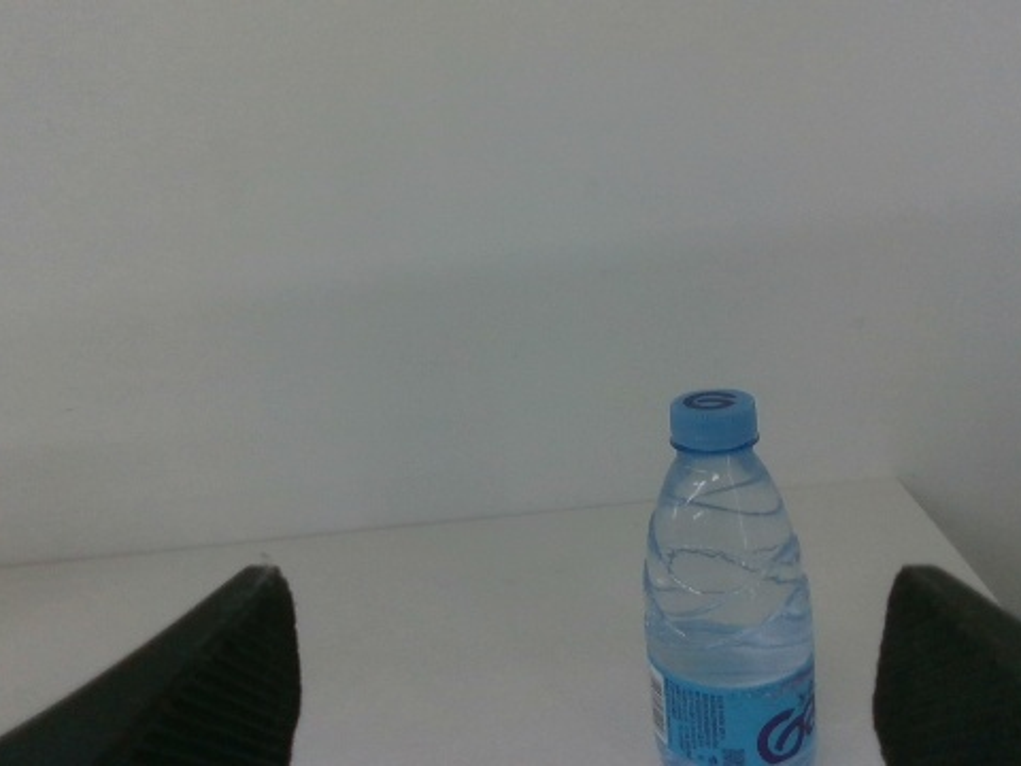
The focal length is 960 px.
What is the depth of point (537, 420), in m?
0.651
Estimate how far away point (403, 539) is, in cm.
65.5
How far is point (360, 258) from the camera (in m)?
0.615
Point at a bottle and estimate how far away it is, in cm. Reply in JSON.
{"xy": [724, 581], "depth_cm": 35.1}
